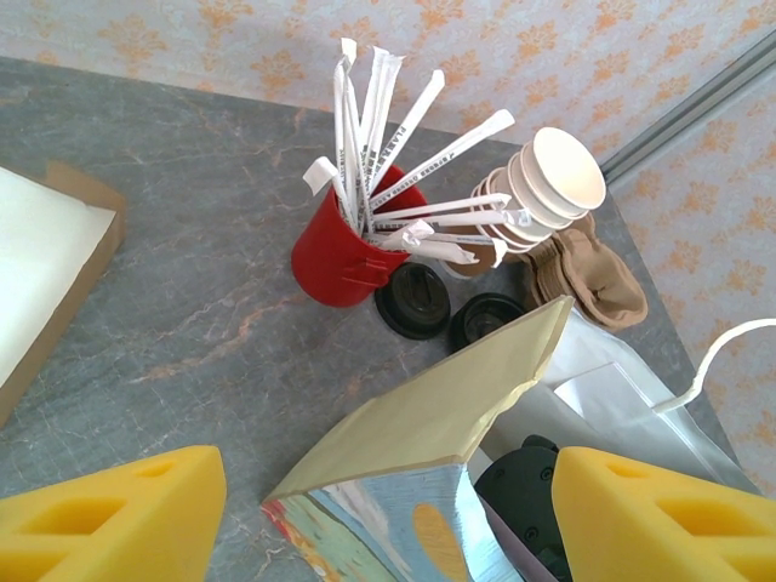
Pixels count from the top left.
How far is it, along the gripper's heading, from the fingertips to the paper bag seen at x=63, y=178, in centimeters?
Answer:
Along the gripper's pointing direction, the paper bag seen at x=63, y=178 lies ahead of the fingertips by 29.5 centimeters.
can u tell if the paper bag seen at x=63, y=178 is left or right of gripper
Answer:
In this image, the paper bag seen at x=63, y=178 sits on the gripper's left.
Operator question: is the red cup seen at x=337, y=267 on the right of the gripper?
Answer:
No
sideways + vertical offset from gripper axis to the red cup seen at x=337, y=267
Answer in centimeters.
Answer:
To line the gripper up with the red cup seen at x=337, y=267 in its own frame, it should move 4.4 centimeters left and 8.8 centimeters down.
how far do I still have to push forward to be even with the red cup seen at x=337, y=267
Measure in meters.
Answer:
The axial distance from the jaws to the red cup seen at x=337, y=267 is 0.311 meters.
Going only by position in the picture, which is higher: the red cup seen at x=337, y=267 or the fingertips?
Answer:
In the picture, the red cup seen at x=337, y=267 appears higher than the fingertips.
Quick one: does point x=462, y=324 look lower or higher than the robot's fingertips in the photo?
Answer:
Point x=462, y=324 is higher in the photo.
